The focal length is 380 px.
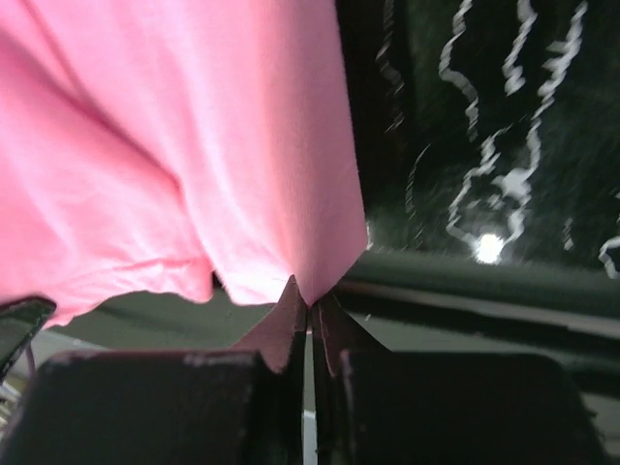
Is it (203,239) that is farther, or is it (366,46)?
(203,239)

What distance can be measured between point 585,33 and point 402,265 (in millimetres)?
96

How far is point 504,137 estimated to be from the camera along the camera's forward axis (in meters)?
0.110

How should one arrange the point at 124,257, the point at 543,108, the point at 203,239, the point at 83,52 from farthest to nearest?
the point at 124,257 → the point at 203,239 → the point at 83,52 → the point at 543,108

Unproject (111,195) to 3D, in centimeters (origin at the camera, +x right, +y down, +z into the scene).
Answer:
(-9.1, -1.9, 16.9)

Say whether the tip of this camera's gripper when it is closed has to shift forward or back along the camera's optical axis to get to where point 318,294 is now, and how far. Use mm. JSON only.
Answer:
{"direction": "back", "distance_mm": 28}

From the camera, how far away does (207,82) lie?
128 millimetres

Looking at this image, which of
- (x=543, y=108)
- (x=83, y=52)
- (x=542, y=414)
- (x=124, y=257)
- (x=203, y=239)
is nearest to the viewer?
(x=542, y=414)

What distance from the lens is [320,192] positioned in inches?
4.88

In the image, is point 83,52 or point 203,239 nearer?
point 83,52

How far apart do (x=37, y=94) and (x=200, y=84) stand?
0.247 ft

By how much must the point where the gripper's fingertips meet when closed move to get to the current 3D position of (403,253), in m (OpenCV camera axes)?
(0.038, -0.013, 0.004)

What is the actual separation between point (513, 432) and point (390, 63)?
103mm

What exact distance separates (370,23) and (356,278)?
10.5 cm

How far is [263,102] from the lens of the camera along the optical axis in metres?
0.119

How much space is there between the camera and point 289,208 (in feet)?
0.425

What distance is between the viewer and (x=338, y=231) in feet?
0.431

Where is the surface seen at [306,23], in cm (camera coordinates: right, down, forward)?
(-0.2, -5.9, 10.4)

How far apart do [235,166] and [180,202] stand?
0.039 m

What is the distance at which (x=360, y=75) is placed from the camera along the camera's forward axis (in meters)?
0.114

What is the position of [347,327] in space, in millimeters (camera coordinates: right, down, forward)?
(8, 22, 93)

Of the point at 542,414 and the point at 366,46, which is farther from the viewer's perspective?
the point at 366,46

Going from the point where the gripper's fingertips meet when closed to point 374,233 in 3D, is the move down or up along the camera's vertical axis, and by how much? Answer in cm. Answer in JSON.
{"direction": "up", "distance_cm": 2.0}

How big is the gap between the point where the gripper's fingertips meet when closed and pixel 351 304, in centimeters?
4.5

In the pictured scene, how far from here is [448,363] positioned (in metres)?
0.034

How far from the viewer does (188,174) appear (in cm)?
15.4

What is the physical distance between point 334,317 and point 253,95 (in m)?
0.074
